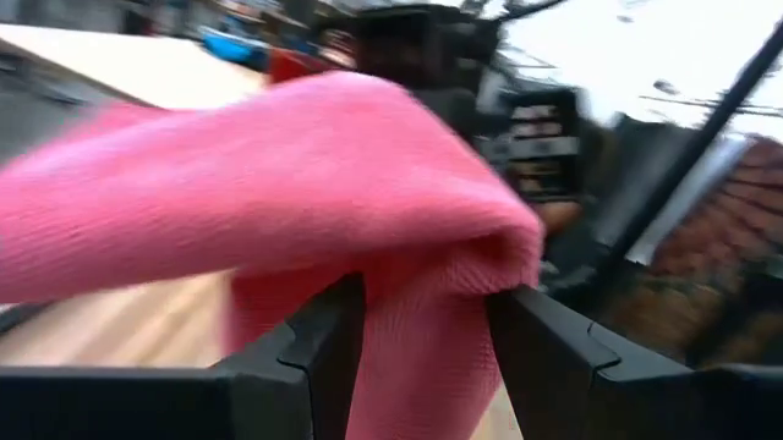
Side offset from my fingertips to the pink towel near x=421, y=342, in inches?
Answer:
0.1 in left
depth of the pink towel near x=421, y=342
Measure in inches.
Answer:
4.3 in
